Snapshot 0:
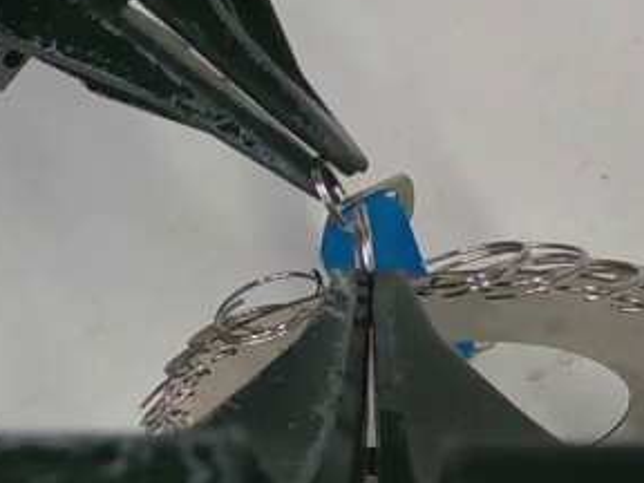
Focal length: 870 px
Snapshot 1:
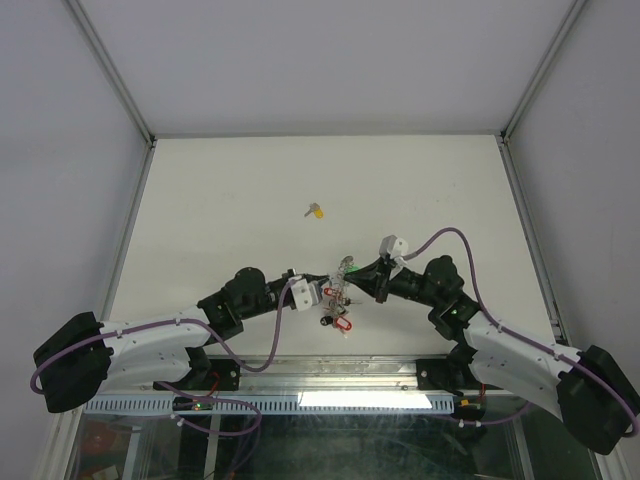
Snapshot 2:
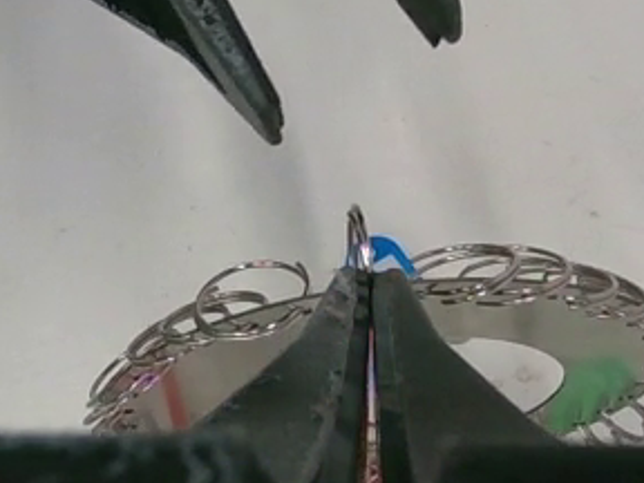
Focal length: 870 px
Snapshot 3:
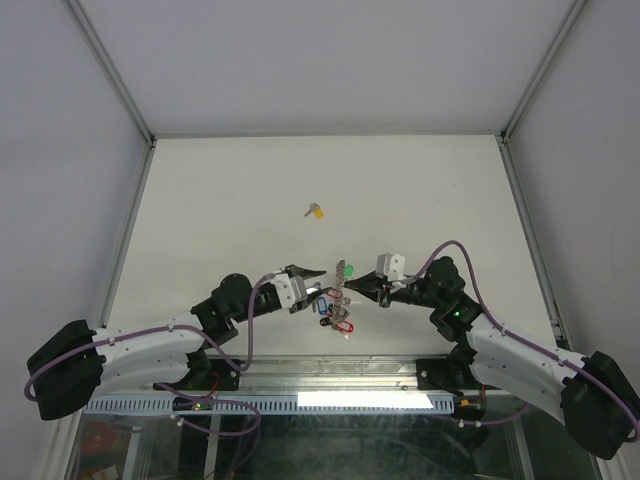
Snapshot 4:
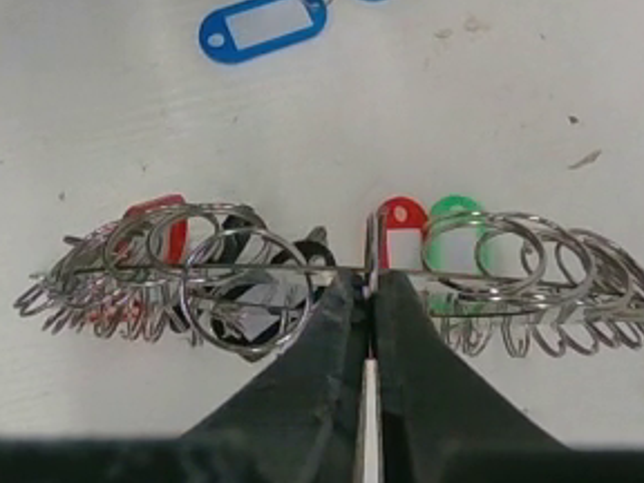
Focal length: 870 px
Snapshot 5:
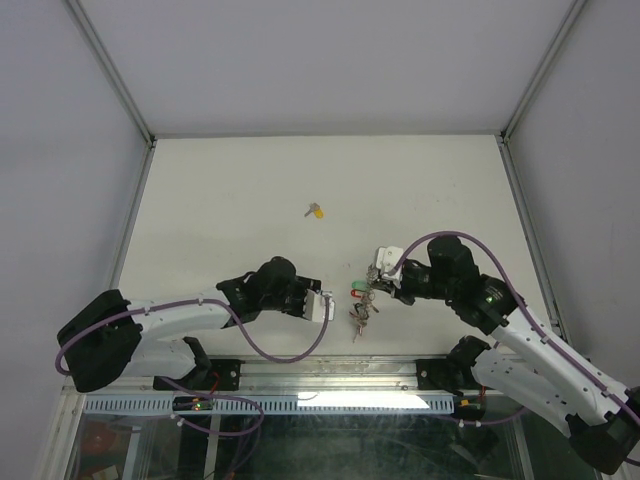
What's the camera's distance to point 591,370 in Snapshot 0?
around 11.7 inches
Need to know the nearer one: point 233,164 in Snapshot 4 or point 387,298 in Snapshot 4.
point 387,298 in Snapshot 4
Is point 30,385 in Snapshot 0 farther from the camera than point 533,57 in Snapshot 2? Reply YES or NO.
NO
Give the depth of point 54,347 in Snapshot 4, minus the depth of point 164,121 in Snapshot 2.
-2.4 inches
